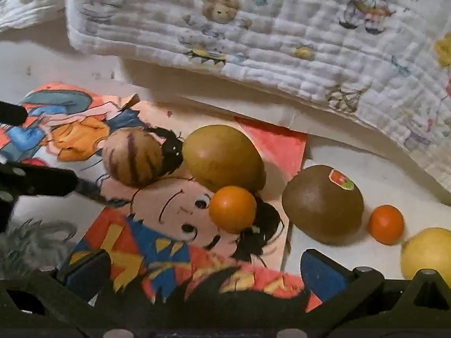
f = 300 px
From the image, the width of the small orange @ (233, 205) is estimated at 3 centimetres.
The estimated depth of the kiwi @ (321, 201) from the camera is 20 centimetres.
